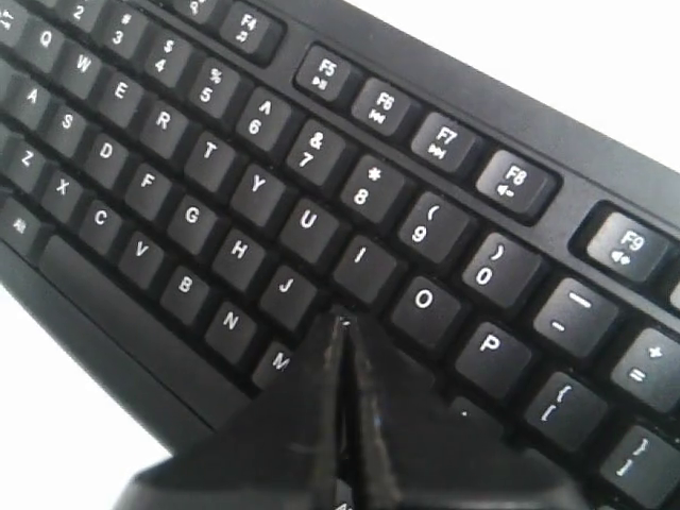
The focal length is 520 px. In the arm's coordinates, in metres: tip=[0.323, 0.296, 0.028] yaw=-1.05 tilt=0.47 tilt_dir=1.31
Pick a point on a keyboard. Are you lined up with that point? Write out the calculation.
Keyboard: at (227, 170)
Where the gripper would land: (369, 359)
Gap right in the image ≈ -0.045 m
Gap up in the image ≈ 0.051 m
Image right, in the arm's axes = (cos(yaw), sin(yaw)) = (cos(-1.05), sin(-1.05)) = (0.498, -0.867)
Image up, in the arm's axes = (-sin(yaw), cos(yaw)) = (0.867, 0.498)
Move = gap right * image right + gap up * image up = -0.045 * (0.498, -0.867) + 0.051 * (0.867, 0.498) = (0.022, 0.064) m
Target = tip + move = (0.323, 0.296) + (0.022, 0.064) = (0.345, 0.360) m
Distance to move = sqrt(0.022^2 + 0.064^2) = 0.068 m
Lined up (within 0.02 m)? 0.068 >= 0.02, so no
